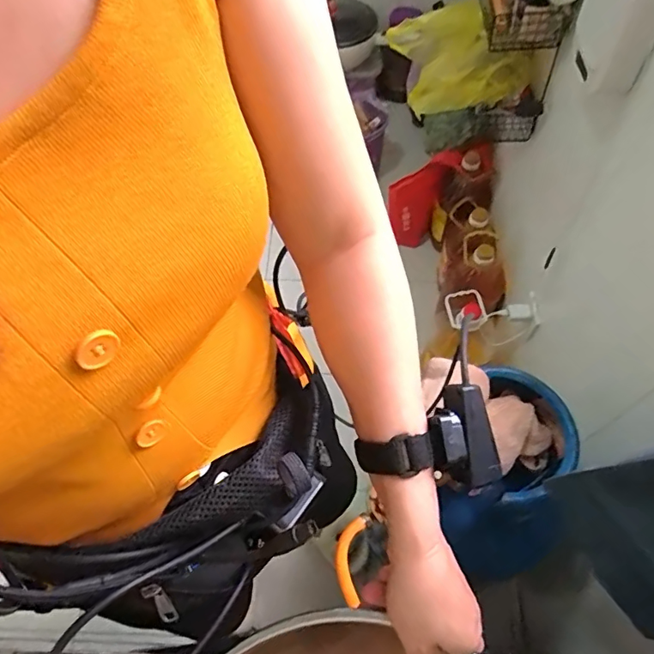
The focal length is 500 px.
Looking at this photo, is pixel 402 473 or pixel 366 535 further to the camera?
pixel 366 535

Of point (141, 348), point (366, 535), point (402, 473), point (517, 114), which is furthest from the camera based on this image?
point (517, 114)

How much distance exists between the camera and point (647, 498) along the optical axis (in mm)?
436

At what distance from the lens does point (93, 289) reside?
0.189 meters

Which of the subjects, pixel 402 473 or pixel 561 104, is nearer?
pixel 402 473

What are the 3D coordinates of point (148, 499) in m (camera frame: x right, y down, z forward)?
(-0.113, 0.109, 0.315)

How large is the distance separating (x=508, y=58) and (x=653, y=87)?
44.8cm

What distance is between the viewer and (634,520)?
456 millimetres

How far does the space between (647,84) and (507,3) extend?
0.416 m

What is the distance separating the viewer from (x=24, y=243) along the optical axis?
0.579 feet

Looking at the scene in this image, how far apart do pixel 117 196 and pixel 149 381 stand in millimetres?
89

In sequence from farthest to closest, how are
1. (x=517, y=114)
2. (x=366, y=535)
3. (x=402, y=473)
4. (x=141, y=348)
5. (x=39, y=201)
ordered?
(x=517, y=114)
(x=366, y=535)
(x=402, y=473)
(x=141, y=348)
(x=39, y=201)

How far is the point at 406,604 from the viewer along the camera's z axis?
1.066 feet

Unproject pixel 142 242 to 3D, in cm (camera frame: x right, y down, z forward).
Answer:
(-7.2, -3.3, 19.6)

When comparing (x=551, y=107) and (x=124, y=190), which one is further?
(x=551, y=107)

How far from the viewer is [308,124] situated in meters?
0.257

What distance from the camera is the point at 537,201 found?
1039mm

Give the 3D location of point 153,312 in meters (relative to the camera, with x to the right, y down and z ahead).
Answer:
(-0.073, -0.006, 0.212)

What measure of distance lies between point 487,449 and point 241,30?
0.920 feet

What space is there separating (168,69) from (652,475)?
0.473 m

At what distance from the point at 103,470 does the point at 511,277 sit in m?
1.109

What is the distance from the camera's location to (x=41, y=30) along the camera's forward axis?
155 millimetres

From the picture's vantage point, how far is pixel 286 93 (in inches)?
9.53
